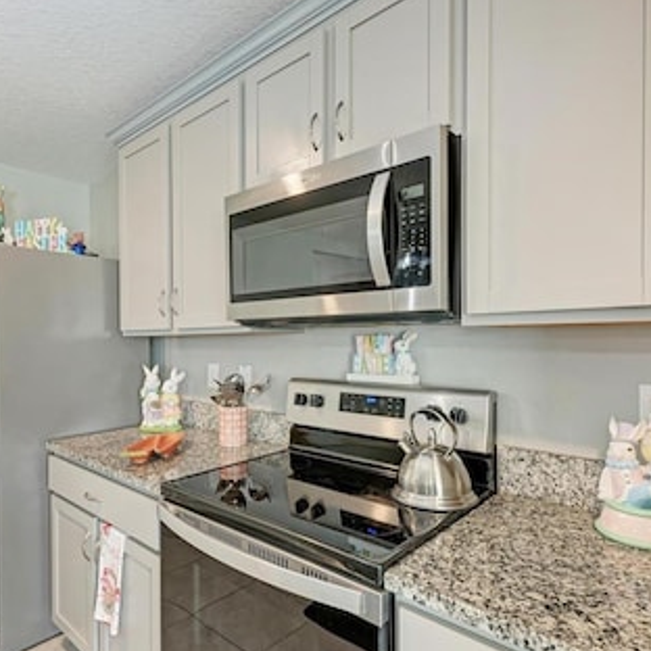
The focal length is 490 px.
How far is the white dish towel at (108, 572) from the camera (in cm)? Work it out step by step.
Edges: (118, 529), (109, 634)
Actual size ~ 34.6 cm
Size in the image = sqrt((118 - 109)**2 + (634 - 529)**2) = 105 px
Depth = focal length * actual size / size in the image = 490 * 34.6 / 105 = 161.5 cm
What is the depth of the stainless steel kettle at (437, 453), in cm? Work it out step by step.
Edges: (433, 405), (433, 511)
Actual size ~ 26.1 cm
Size in the image = 511 - 405 = 106 px
Depth = focal length * actual size / size in the image = 490 * 26.1 / 106 = 120.7 cm
